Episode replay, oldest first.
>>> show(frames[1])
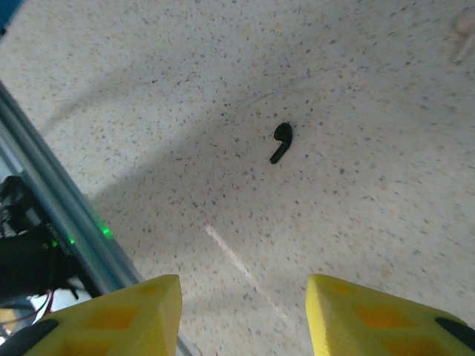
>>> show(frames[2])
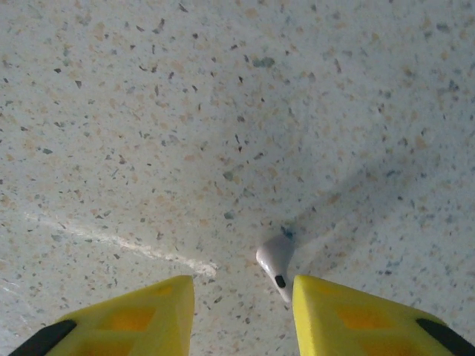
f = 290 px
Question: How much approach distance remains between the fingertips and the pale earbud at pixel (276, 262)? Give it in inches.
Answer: 1in

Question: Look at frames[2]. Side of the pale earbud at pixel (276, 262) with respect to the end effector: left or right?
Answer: Right

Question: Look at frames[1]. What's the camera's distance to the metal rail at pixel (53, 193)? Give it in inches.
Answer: 12in

